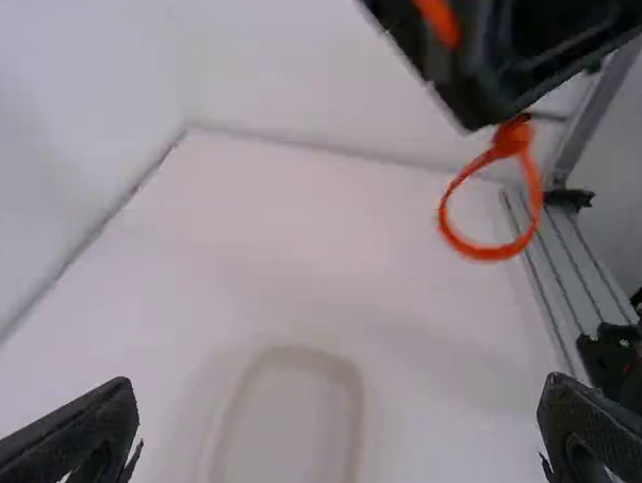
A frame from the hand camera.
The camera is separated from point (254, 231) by 66.8 cm.
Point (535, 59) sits 9.3 cm from the camera.
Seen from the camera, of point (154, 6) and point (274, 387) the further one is point (154, 6).
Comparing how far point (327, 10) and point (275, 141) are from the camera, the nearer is point (327, 10).
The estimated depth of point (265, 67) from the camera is 82.7 cm.
